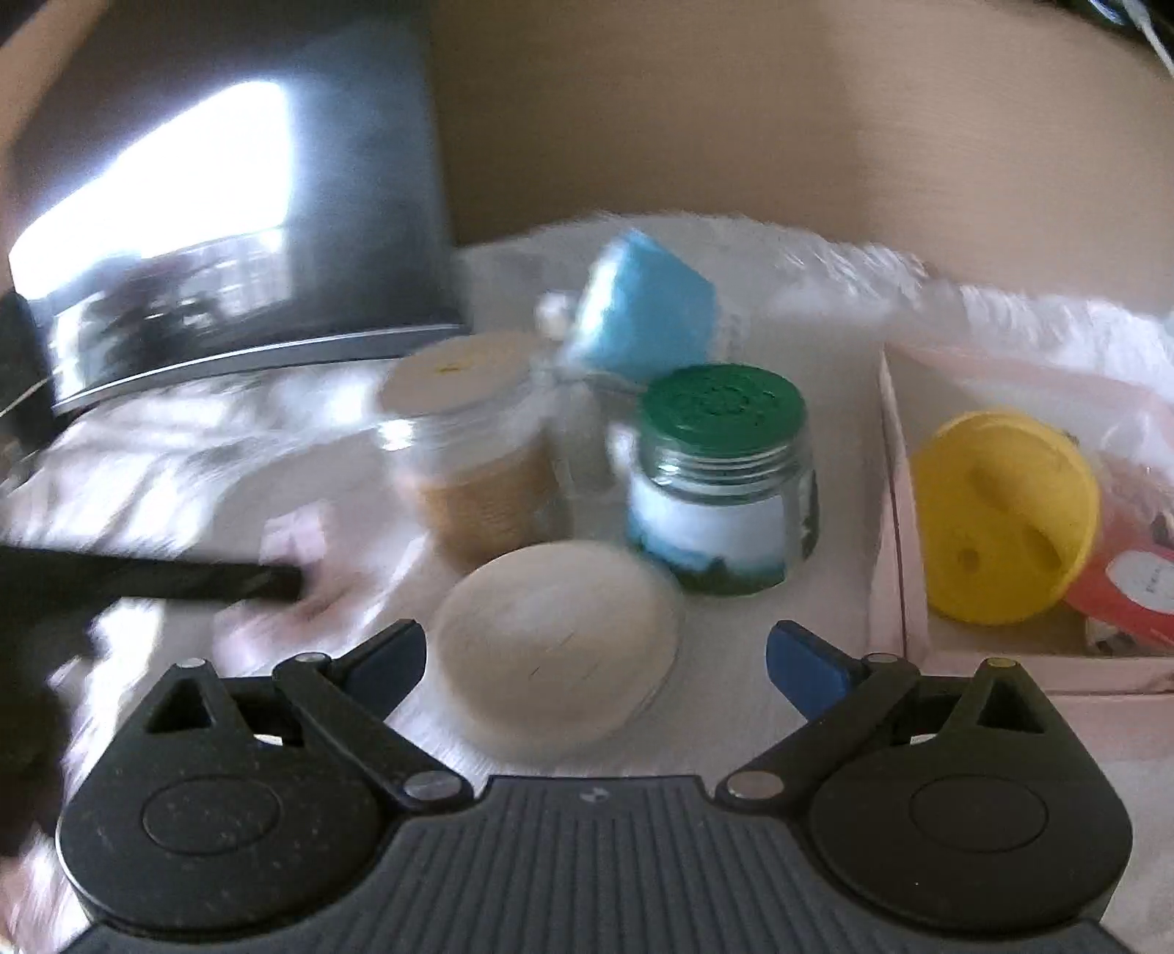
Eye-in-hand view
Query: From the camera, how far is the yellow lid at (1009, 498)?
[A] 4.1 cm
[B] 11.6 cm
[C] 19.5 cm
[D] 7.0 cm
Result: C
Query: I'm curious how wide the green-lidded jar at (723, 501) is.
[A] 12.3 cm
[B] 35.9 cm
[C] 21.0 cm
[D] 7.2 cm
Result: D
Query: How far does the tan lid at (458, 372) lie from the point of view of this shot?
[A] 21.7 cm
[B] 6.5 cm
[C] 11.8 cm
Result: A
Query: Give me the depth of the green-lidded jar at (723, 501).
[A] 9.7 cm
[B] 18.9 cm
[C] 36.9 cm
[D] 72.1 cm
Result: B
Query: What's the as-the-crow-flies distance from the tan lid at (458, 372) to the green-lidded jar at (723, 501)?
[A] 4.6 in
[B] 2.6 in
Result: A
